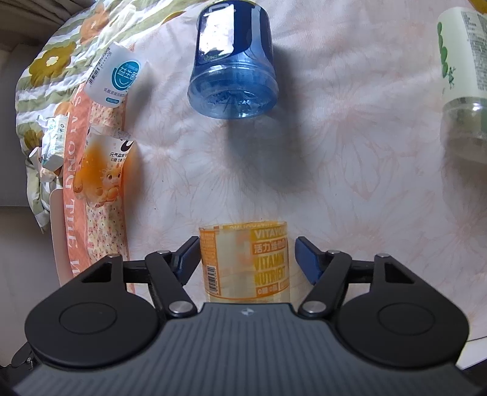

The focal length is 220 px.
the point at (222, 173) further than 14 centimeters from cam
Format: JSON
{"answer": true}
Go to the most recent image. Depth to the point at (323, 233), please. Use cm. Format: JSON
{"answer_cm": 15.5}
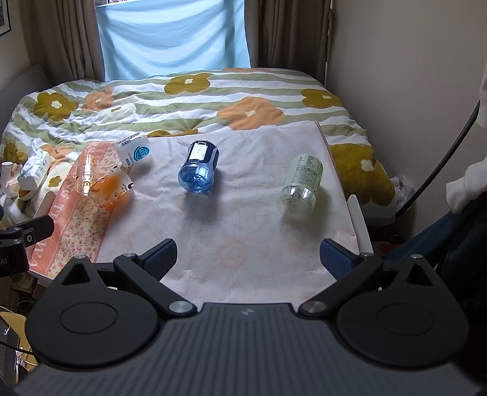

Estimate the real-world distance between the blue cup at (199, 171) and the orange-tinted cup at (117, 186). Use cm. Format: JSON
{"answer_cm": 16.1}
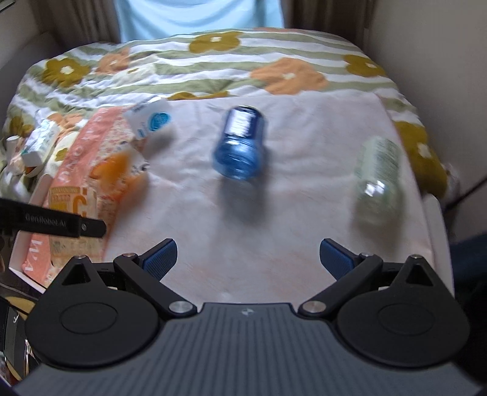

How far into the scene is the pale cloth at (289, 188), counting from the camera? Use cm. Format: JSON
{"answer_cm": 29.6}
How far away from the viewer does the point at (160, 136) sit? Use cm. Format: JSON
{"answer_cm": 36.3}
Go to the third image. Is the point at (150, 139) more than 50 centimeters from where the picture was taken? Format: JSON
{"answer": false}
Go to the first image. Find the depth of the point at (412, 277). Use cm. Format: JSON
{"answer_cm": 6.2}
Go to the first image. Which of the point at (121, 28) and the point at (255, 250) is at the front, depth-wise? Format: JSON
{"answer": "point at (255, 250)"}
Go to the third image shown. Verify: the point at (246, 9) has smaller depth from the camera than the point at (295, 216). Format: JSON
{"answer": false}
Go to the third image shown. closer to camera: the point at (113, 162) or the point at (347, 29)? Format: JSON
{"answer": "point at (113, 162)"}
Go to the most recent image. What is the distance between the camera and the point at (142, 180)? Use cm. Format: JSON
{"answer_cm": 31.6}
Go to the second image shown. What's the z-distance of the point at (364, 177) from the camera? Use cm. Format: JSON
{"answer_cm": 58.7}
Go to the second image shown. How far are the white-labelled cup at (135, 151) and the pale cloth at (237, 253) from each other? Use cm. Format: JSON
{"answer_cm": 30.4}
